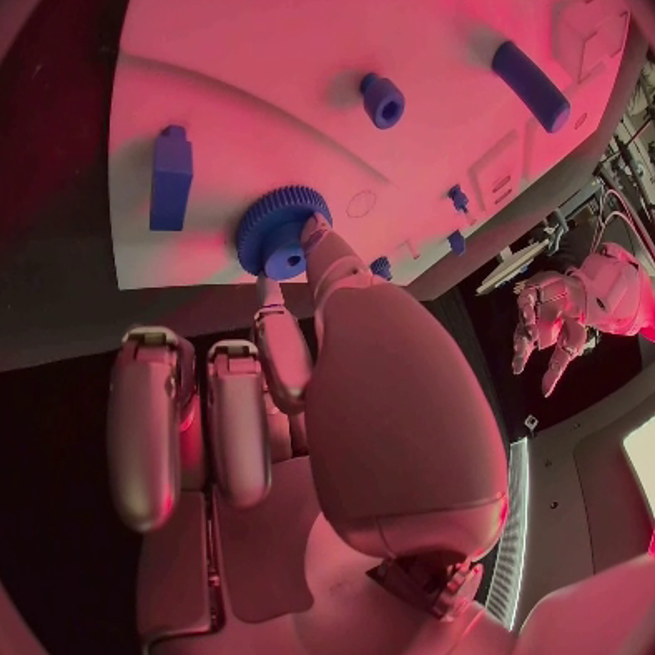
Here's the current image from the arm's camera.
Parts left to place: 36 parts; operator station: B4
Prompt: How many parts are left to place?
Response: There are 36 parts left to place.

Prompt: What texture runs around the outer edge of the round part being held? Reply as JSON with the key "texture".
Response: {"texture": "ridged teeth"}

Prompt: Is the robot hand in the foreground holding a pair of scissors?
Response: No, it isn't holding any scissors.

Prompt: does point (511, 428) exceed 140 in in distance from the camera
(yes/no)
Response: no

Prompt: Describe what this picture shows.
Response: Under pinkish-red light, a robot hand grips a blue gear at a pale panel with other blue parts on it, while another robot hand is visible at the right.

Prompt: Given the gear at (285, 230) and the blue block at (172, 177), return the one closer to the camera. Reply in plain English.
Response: Depth-wise, of the gear at (285, 230) and the blue block at (172, 177), the nearer is the blue block.

